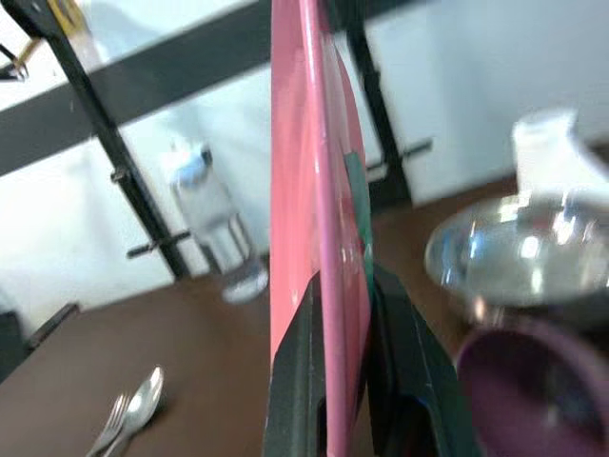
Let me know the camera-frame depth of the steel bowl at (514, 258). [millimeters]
372 mm.
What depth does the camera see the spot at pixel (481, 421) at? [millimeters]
252 mm.
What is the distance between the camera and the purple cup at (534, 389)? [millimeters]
255 mm.
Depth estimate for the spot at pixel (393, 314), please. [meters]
0.080 m.
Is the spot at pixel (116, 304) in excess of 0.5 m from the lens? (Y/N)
Y.
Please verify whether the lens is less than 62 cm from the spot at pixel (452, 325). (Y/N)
Y.
